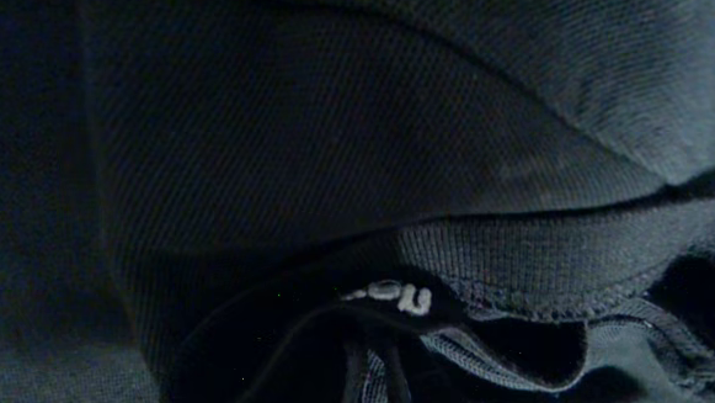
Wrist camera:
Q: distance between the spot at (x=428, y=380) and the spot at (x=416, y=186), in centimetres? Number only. 3.6
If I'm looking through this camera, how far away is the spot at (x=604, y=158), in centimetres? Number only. 8.4
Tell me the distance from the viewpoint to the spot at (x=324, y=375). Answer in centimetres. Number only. 6.6
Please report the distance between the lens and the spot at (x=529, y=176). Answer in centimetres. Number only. 8.3
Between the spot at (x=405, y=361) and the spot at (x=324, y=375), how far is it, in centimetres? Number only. 1.5
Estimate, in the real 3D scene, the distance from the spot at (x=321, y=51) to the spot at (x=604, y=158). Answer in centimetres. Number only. 6.4
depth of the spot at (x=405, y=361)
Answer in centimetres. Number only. 7.1
